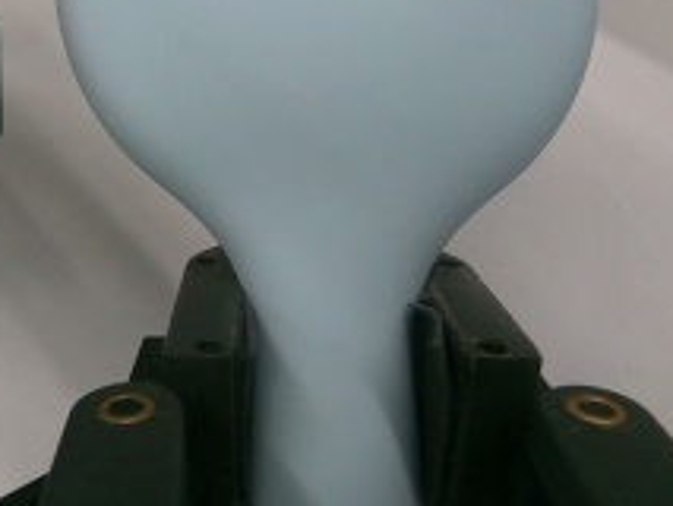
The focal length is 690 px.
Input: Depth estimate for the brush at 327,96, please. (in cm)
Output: Approx. 7.3cm.
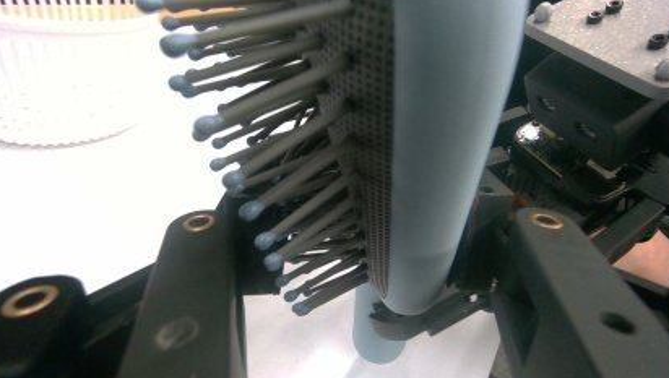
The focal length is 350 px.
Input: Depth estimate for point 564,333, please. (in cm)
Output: Approx. 5.5cm.
